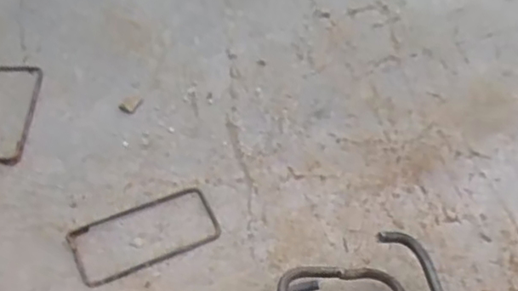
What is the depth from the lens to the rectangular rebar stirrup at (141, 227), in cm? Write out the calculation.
Edge pixels: (74, 262), (212, 209)
Actual span across the view ≈ 14.8 cm
Span in pixels = √((212 - 74)² + (262 - 209)²) = 148 px
Focal length ≈ 640 px
Depth = focal length · actual span / span in pixels = 640 · 14.8 / 148 = 64.0 cm
